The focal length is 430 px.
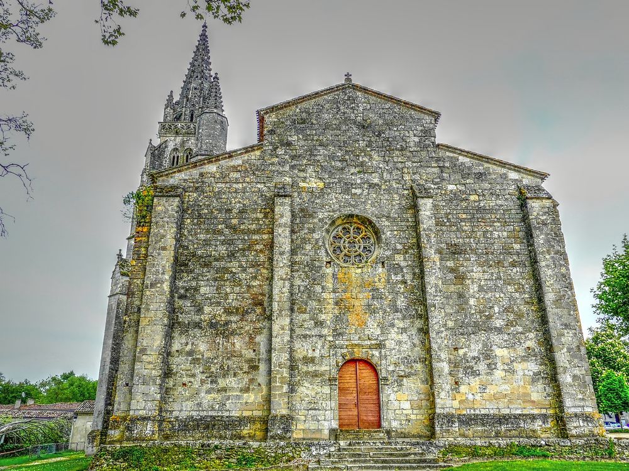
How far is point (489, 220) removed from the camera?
46.0 feet

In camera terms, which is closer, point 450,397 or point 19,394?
point 450,397

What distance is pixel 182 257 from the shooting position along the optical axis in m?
13.4

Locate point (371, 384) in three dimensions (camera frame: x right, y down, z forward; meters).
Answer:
(1.63, 4.29, 12.36)

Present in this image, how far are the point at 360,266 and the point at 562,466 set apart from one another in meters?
7.06

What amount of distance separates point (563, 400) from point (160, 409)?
1105 cm

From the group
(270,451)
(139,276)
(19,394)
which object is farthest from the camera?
(19,394)

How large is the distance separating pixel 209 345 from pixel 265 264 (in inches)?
113

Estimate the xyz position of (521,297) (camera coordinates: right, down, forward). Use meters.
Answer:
(6.33, 1.89, 13.16)

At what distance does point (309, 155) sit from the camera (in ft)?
48.1

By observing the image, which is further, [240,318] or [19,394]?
[19,394]

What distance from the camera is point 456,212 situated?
1407 cm

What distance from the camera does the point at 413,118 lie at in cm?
1533

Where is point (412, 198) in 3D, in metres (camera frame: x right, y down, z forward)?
(3.26, -1.24, 14.24)

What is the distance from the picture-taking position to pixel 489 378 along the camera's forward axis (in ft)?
40.3

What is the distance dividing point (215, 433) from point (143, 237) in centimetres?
622

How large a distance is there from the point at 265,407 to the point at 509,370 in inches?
276

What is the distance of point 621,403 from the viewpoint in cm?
2581

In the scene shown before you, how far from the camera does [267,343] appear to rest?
40.6 ft

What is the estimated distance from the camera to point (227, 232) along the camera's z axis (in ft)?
44.6

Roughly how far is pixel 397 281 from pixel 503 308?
3265 mm

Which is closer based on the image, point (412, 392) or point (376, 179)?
point (412, 392)

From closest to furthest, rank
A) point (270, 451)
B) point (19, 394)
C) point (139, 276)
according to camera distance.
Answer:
point (270, 451), point (139, 276), point (19, 394)
